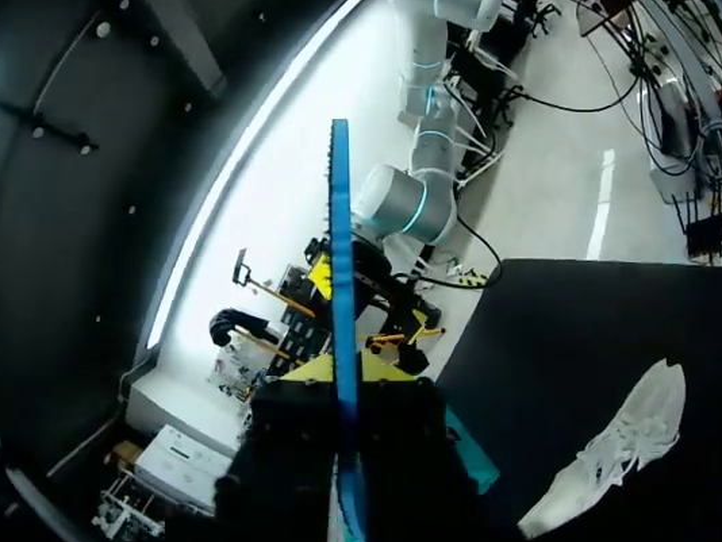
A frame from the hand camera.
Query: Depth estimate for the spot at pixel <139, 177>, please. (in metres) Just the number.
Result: 2.32
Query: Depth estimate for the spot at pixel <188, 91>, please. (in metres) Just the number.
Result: 2.28
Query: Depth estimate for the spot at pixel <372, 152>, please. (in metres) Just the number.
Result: 3.10
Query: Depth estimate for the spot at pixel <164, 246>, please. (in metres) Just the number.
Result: 2.68
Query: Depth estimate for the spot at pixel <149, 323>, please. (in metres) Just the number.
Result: 2.63
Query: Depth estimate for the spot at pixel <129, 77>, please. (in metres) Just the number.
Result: 1.42
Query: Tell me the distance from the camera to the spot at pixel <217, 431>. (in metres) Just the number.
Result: 2.76
